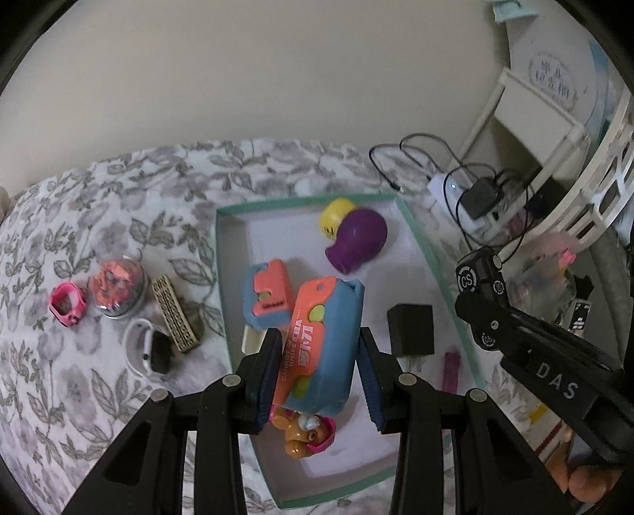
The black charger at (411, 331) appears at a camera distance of 20.9 centimetres.
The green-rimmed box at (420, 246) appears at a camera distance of 27.5 centimetres.
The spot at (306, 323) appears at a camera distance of 11.5 centimetres.
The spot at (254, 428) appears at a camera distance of 6.5 centimetres.
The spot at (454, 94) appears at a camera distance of 32.7 centimetres.
